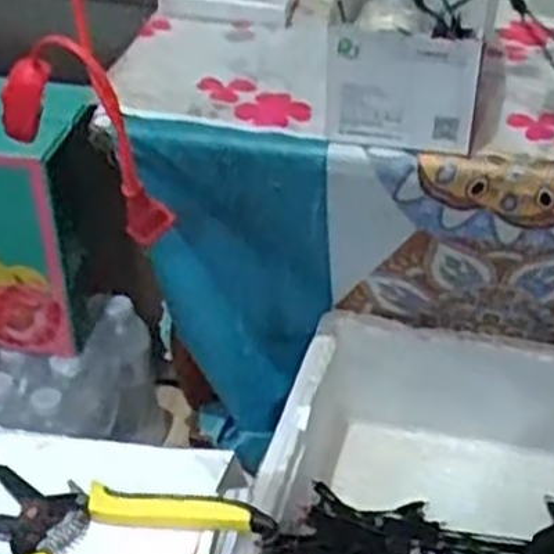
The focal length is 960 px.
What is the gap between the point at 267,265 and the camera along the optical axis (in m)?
0.914

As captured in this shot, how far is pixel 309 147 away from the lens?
0.803 metres

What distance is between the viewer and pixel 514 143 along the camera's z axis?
807mm

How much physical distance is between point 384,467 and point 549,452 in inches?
6.98

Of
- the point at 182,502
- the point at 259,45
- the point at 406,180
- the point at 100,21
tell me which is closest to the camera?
the point at 182,502

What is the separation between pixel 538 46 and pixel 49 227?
50.3cm

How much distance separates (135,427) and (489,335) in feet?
1.457

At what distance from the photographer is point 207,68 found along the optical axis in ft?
2.964

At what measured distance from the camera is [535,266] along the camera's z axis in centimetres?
85.4

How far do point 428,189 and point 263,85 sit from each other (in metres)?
0.186

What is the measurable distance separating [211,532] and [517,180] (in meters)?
0.431

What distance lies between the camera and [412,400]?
3.286ft

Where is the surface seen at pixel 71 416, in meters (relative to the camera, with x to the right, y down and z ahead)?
(-0.221, 0.152, 1.050)

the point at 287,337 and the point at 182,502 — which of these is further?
the point at 287,337

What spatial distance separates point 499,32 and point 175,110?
352 millimetres

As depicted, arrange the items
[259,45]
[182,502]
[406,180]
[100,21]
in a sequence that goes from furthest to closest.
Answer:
[100,21] > [259,45] > [406,180] > [182,502]

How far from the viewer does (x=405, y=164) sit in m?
0.796

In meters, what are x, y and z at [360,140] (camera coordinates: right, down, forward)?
(0.069, -0.108, 0.795)

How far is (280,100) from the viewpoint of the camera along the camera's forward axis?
2.810 feet

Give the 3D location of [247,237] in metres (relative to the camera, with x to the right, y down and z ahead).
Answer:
(-0.026, -0.034, 0.885)

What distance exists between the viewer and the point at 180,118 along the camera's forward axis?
2.686 ft

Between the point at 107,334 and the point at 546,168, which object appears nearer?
the point at 546,168
